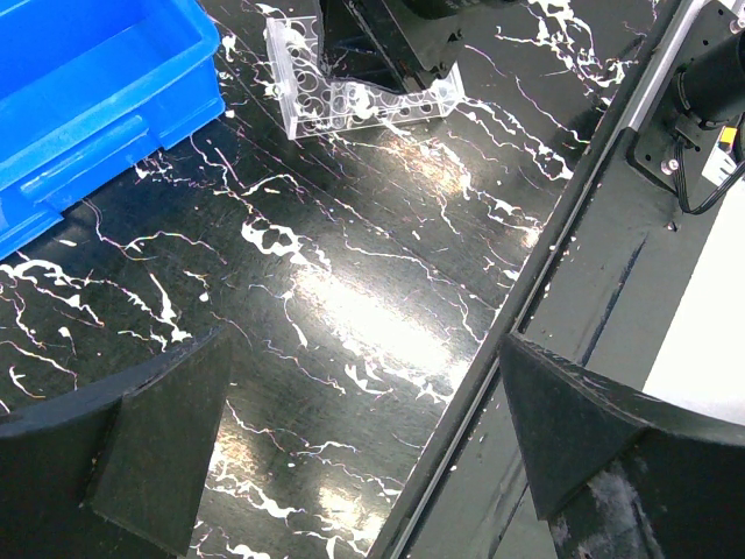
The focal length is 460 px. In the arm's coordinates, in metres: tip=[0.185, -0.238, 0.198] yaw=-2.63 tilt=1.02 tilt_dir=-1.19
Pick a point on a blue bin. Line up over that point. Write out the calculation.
Blue bin: at (110, 80)
Where the gripper would land: (314, 345)
Offset right in the image: about -0.150 m
Offset up in the image: about 0.180 m
Image right, in the arm's axes = (cos(yaw), sin(yaw)) = (cos(-2.63), sin(-2.63)) = (-0.872, -0.490)
Image up, in the arm's axes = (-sin(yaw), cos(yaw)) = (0.490, -0.872)
Move = offset right * image right + offset up * image up = -0.150 * (-0.872, -0.490) + 0.180 * (0.490, -0.872) = (0.219, -0.083) m
Goal = tip + move = (0.185, -0.238) + (0.219, -0.083) = (0.404, -0.321) m
Length of the move = sqrt(0.219^2 + (-0.083)^2) = 0.234 m
Already lined up (within 0.02 m)? 0.234 >= 0.02, so no
